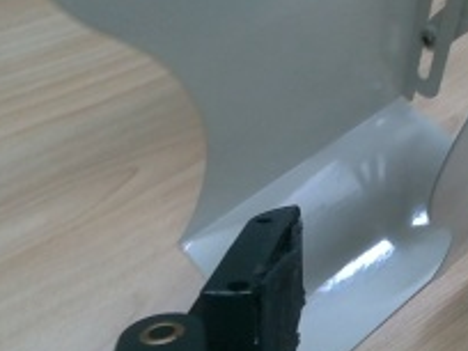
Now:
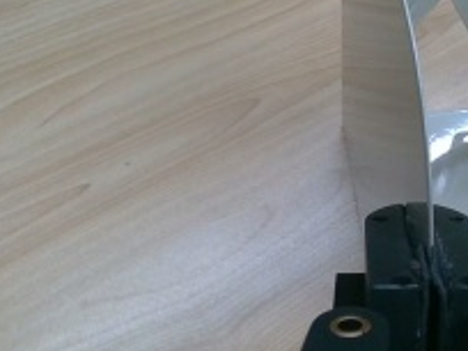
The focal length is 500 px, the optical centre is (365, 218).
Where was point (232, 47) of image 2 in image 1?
[112, 111]
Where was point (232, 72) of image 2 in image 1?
[109, 139]
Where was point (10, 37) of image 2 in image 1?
out of view
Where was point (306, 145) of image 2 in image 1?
[190, 219]
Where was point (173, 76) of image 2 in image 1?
[37, 147]
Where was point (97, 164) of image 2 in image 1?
out of view
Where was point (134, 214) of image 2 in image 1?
out of view
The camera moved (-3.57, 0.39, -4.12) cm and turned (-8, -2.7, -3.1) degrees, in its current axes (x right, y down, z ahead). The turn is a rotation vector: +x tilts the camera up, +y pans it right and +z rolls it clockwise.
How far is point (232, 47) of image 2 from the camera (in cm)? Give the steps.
In image 1: (112, 111)
Lens distortion: small
Without the rotation = (112, 111) rotated by (8, 2.7, 3.1) degrees = (139, 25)
Disparity in x = 139 − 232 = -93 px
Pixels from centre = 139 − 365 = -226 px
Depth = (focal length × move right − pixels from centre × move ahead) / disparity = (500 × (-3.57) − (-226) × (-4.12)) / (-93) = (-1785 − 931.12) / (-93) = -2716.12 / (-93) = 29.2 cm
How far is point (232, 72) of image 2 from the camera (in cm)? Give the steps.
In image 1: (109, 139)
Lens distortion: small
Without the rotation = (109, 139) rotated by (8, 2.7, 3.1) degrees = (137, 55)
Disparity in x = 137 − 232 = -95 px
Pixels from centre = 137 − 365 = -228 px
Depth = (focal length × move right − pixels from centre × move ahead) / disparity = (500 × (-3.57) − (-228) × (-4.12)) / (-95) = (-1785 − 939.36) / (-95) = -2724.36 / (-95) = 28.7 cm
